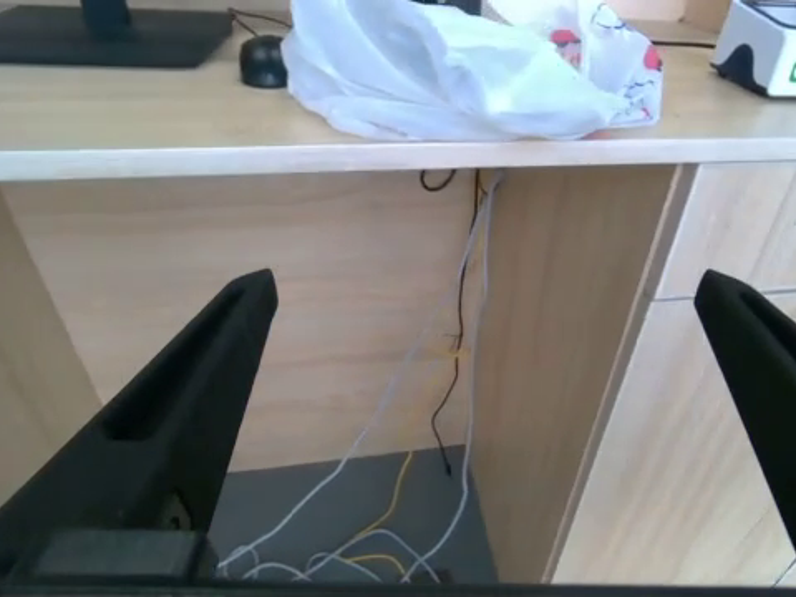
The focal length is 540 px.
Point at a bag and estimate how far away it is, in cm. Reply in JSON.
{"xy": [412, 72], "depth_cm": 31.5}
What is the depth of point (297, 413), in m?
1.132
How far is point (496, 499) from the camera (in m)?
1.037
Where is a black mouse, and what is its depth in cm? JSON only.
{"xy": [264, 73], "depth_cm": 43.7}
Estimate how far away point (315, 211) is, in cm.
86.0
